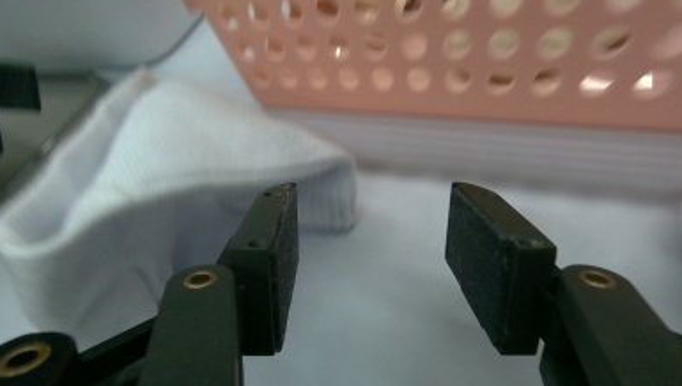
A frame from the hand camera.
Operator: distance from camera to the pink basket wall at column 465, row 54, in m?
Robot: 0.135m.
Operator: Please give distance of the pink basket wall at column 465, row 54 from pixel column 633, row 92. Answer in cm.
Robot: 5.6cm.
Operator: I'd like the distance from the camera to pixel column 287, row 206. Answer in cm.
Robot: 9.2cm.
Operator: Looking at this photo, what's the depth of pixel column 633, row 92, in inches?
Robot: 5.0in.
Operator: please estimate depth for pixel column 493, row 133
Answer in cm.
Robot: 15.5cm.
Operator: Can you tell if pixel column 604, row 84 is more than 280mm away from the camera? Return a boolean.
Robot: False
